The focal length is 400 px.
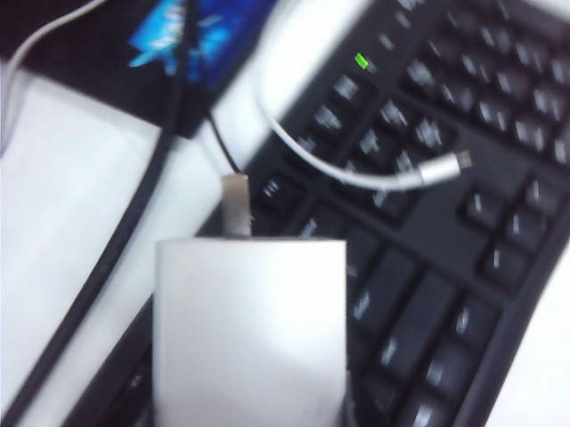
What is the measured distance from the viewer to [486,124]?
0.642 ft

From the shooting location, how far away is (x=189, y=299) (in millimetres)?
92

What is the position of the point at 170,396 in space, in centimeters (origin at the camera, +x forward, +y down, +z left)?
(9.1, 4.1, 2.7)

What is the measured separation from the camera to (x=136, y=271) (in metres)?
0.210

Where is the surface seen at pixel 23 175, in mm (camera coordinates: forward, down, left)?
(235, -23, 156)

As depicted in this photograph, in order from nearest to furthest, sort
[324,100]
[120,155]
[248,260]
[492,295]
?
[248,260], [492,295], [324,100], [120,155]

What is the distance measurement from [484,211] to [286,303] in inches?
5.10

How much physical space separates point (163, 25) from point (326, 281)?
20.6 centimetres

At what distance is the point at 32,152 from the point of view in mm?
238

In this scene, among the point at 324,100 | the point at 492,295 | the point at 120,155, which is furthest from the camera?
the point at 120,155

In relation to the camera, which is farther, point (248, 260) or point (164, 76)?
point (164, 76)

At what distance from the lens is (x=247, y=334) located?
9.3cm

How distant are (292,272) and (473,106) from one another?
0.152 metres

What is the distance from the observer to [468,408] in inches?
6.67

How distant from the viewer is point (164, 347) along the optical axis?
9.2 cm

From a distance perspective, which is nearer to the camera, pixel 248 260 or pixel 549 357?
pixel 248 260

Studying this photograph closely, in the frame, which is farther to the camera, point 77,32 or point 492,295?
point 77,32

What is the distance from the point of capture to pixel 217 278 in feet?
0.303

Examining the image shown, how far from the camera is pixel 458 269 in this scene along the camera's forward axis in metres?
0.181

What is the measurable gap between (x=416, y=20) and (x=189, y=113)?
0.131 metres

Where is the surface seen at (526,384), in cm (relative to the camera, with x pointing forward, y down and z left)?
(18.3, 7.7, -10.6)

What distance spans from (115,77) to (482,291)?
0.730 feet

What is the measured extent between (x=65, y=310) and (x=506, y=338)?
213 millimetres
